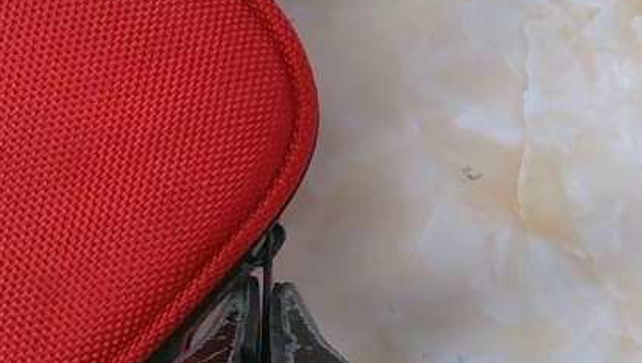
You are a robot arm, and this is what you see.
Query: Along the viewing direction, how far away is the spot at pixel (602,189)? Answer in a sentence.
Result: The camera is 24.8cm from the spot at pixel (602,189).
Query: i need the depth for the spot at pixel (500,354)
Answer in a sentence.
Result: The camera is 23.4cm from the spot at pixel (500,354).
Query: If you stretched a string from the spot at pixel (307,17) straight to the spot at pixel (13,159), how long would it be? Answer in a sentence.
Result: My estimate is 14.6cm.
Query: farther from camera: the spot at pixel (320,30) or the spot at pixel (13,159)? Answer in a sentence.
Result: The spot at pixel (320,30), it's more distant.
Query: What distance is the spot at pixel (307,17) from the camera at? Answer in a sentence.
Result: It's roughly 25.0cm from the lens.
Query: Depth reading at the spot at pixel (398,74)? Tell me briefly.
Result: Somewhere near 24.9cm.
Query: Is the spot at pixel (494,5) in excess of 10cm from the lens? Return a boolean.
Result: True
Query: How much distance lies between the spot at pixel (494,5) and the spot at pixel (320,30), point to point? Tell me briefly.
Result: 6.6cm or so.
